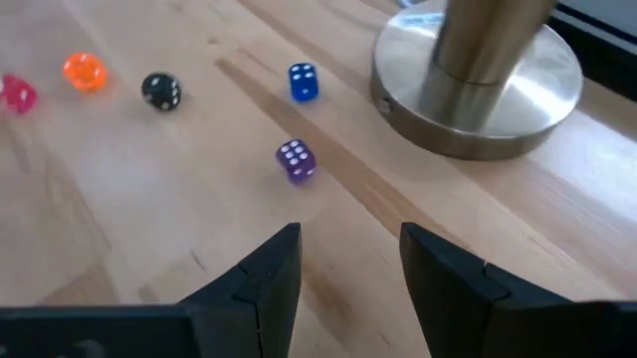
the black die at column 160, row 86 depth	162 millimeters
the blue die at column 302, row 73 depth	163 millimeters
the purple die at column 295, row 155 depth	140 millimeters
